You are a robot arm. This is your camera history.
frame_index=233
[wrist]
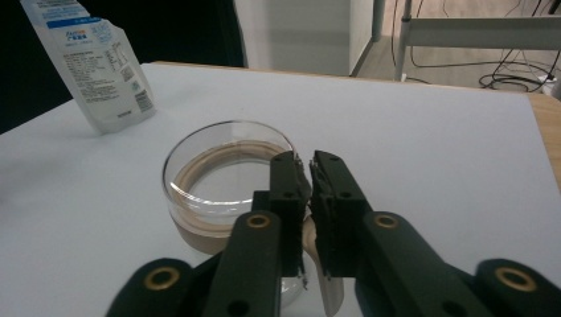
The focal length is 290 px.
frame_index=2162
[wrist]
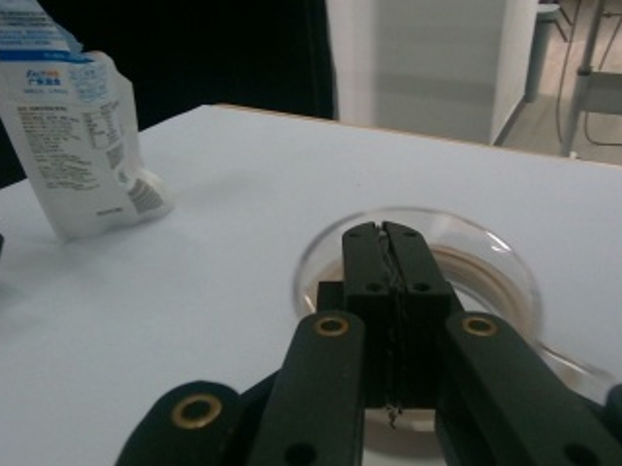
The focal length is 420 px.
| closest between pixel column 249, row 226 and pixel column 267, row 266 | pixel column 267, row 266 |
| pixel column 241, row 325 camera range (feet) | 0.9 |
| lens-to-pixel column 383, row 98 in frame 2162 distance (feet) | 5.9 |
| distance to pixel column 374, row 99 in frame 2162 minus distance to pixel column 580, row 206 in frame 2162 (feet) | 4.9 |
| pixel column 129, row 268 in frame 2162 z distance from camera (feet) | 1.1 |
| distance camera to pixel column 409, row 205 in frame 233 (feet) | 0.8 |
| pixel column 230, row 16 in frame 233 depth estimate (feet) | 5.2 |
